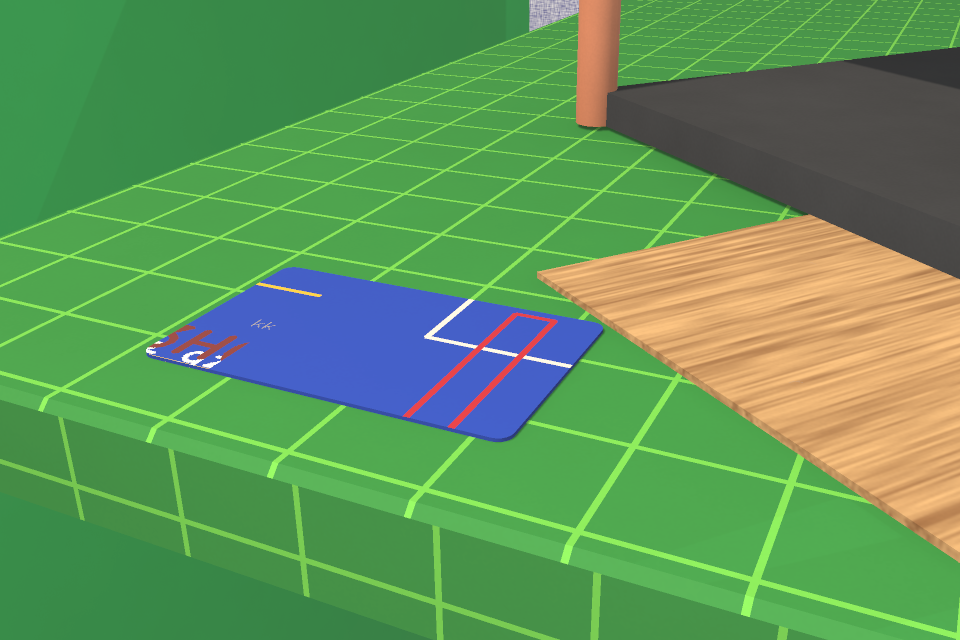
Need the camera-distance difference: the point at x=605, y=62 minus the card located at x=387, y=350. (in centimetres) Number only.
15.6

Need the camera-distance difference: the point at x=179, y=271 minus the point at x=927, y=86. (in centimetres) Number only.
-12.0

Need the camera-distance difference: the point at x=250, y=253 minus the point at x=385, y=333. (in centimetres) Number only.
4.8

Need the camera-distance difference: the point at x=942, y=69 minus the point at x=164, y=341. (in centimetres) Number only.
18.6

